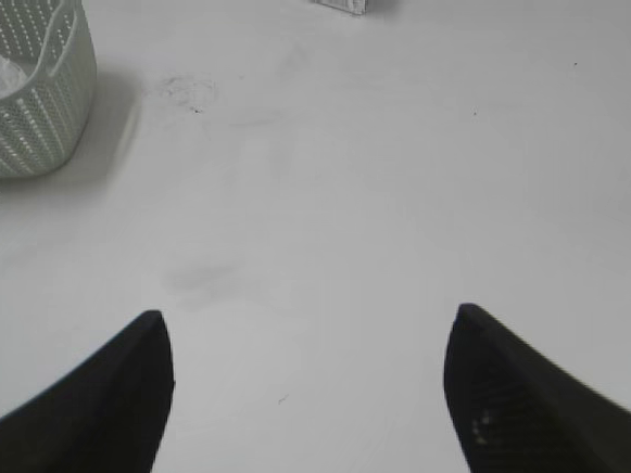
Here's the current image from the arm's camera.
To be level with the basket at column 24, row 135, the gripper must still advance 252 mm.
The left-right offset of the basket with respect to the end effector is 183 mm to the left.
